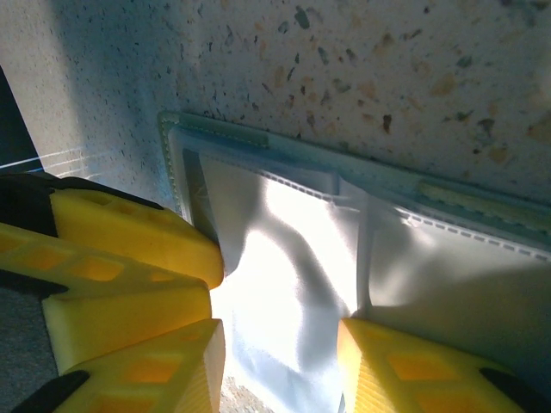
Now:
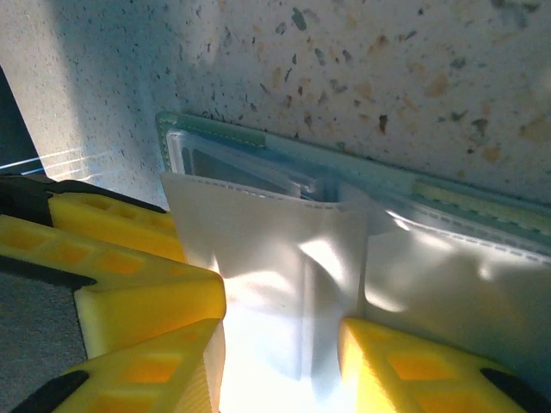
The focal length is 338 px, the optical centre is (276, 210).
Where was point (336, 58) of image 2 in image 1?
[339, 57]
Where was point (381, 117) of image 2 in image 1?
[385, 117]
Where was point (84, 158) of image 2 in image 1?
[84, 158]
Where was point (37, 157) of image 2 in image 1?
[36, 157]
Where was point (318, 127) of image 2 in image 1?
[321, 127]
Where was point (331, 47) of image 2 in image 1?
[335, 46]
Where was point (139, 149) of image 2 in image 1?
[139, 149]
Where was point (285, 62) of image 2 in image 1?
[287, 61]
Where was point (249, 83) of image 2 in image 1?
[251, 83]
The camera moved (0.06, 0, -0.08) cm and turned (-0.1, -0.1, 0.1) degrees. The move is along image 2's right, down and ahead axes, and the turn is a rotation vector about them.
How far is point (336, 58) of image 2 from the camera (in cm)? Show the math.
Match in image 1: (339, 57)
Lens distortion: small
Corrected for the turn = (339, 57) rotated by (0.1, 0.1, -0.1) degrees = (339, 56)
Parallax in x = 339 - 336 = 3 px, too small to triangulate
Depth by eye ≈ 7.0 cm
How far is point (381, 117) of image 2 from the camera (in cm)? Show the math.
Match in image 1: (385, 117)
Lens distortion: small
Corrected for the turn = (385, 117) rotated by (0.1, 0.1, -0.1) degrees = (386, 116)
Parallax in x = 386 - 381 = 5 px, too small to triangulate
Depth by eye ≈ 6.7 cm
